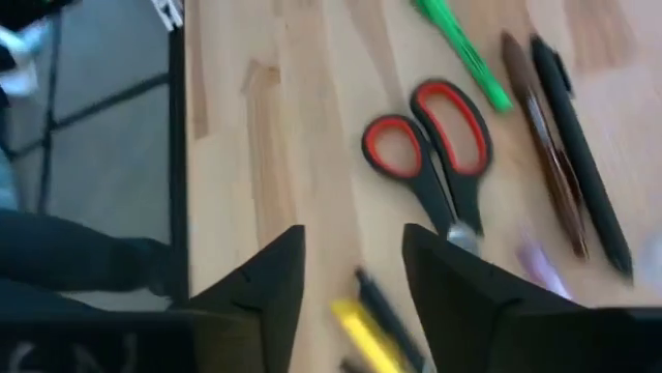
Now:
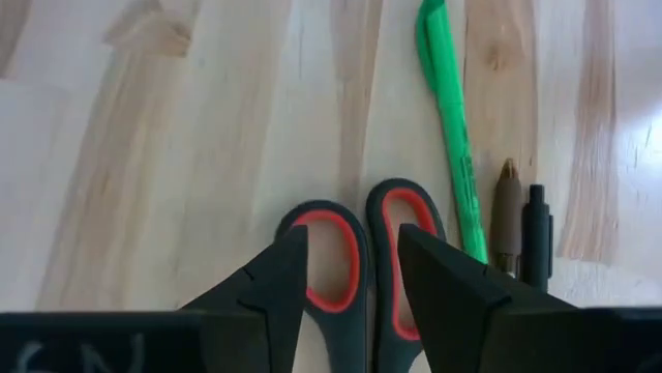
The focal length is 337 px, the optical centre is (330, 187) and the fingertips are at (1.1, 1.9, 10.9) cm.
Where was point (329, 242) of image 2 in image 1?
[394, 136]
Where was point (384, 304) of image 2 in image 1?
[444, 159]
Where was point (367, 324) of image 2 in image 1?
[437, 174]
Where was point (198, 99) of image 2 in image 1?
[294, 99]
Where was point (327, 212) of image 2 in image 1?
[386, 121]
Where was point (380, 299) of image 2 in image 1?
[441, 157]
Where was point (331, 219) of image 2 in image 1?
[390, 123]
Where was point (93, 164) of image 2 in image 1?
[258, 158]
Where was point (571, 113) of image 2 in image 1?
out of view
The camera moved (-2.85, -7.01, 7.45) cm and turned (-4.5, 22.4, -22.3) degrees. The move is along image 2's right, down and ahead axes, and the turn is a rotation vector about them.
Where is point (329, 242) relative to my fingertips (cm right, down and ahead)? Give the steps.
Match in image 1: (394, 136)
Lens distortion: small
With the camera's turn undone = (394, 136) rotated by (4.5, -22.4, 22.3) degrees = (284, 112)
Disparity in y = 112 - 242 = -130 px
Pixels from centre = 112 - 187 = -75 px
Depth = (focal length * move down - pixels from centre * move ahead) / disparity = (337 * (-7.01) - (-75) * 7.45) / (-130) = (-2362.37 - (-558.75)) / (-130) = -1803.62 / (-130) = 13.9 cm
Right of the camera = (x - centre x) * depth / focal length = (329 - 330) * 13.9 / 337 = 0.0 cm
Down from the camera = (y - centre y) * depth / focal length = (242 - 187) * 13.9 / 337 = 2.3 cm
Offset = (right, down, depth) - fingertips = (0.0, 2.3, 13.9) - (1.1, 1.9, 10.9) = (-1.1, 0.4, 3.0) cm
Between the fingers? no
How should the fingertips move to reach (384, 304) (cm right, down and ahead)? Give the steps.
Match in image 1: (444, 159)
Lens distortion: small
With the camera's turn undone = (444, 159) rotated by (4.5, -22.4, 22.3) degrees = (318, 153)
Disparity in y = 153 - 304 = -151 px
Pixels from centre = 153 - 187 = -34 px
Depth = (focal length * move down - pixels from centre * move ahead) / disparity = (337 * (-7.01) - (-34) * 7.45) / (-151) = (-2362.37 - (-253.3)) / (-151) = -2109.07 / (-151) = 14.0 cm
Right of the camera = (x - centre x) * depth / focal length = (384 - 330) * 14.0 / 337 = 2.2 cm
Down from the camera = (y - centre y) * depth / focal length = (304 - 187) * 14.0 / 337 = 4.9 cm
Offset = (right, down, depth) - fingertips = (2.2, 4.9, 14.0) - (1.1, 1.9, 10.9) = (1.1, 3.0, 3.1) cm
Between the fingers? no
